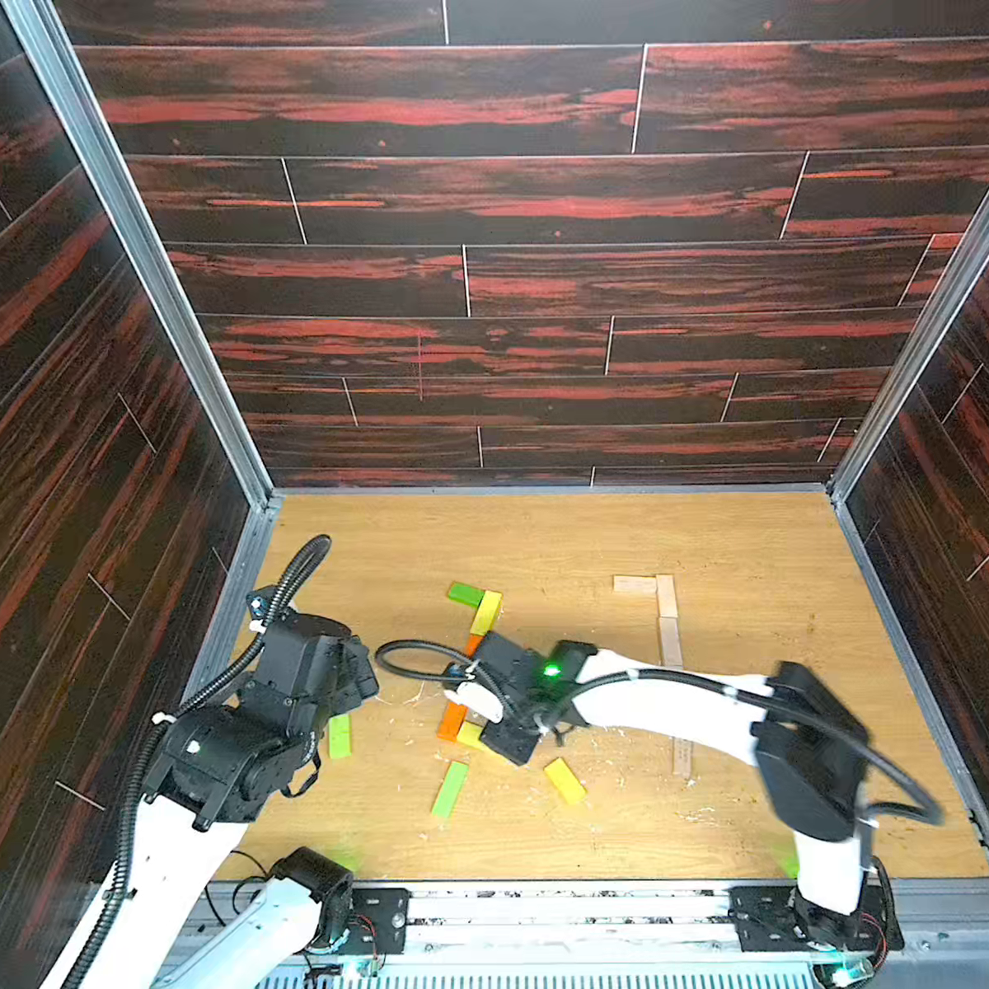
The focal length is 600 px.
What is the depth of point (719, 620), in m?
1.03
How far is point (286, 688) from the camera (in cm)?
48.0
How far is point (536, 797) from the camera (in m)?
0.85
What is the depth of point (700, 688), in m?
0.53
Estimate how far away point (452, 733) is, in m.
0.90
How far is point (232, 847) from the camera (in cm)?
44.3
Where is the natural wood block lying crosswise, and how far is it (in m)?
(622, 584), 1.063 m
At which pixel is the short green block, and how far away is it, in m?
(461, 592), 1.068 m
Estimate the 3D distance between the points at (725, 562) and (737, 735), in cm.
66.9
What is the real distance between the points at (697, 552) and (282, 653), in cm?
83.2
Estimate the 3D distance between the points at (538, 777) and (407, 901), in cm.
23.2
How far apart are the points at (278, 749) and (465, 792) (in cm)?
44.9
